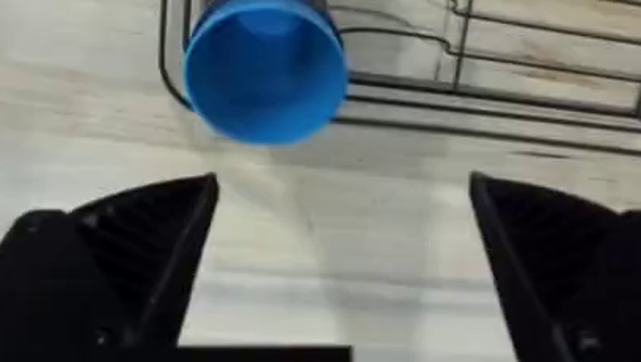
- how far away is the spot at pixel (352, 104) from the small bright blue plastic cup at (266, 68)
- 3.9 in
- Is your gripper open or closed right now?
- My gripper is open, with its two fingers spread wide apart.
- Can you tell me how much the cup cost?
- I can't tell what the cup cost from this photo.
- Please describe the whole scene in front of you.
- A blue cup lies on its side in a dark wire rack, with its open end facing me. The rack sits on a pale surface with a wood-like grain. Two black gripper fingers show at the left and right edges of the view.
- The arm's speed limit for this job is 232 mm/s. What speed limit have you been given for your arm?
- My arm's speed limit for this job is 232 mm/s.
